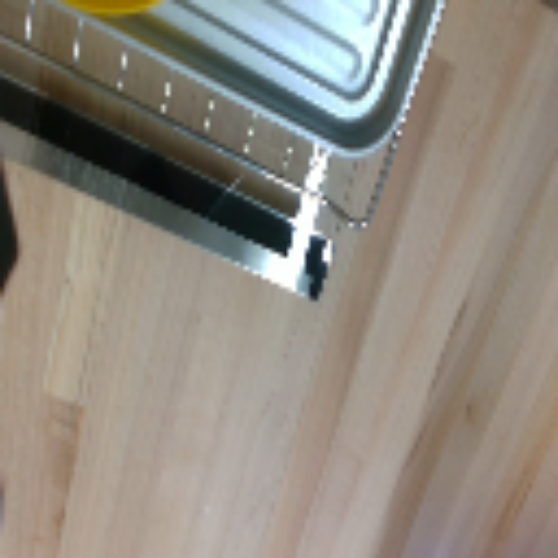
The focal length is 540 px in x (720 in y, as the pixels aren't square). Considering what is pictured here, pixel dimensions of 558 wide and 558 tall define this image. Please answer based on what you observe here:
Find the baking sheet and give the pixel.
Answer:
(263, 89)

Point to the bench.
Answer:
(416,416)

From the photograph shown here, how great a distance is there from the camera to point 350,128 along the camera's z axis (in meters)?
0.29

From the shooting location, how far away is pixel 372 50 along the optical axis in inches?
11.02
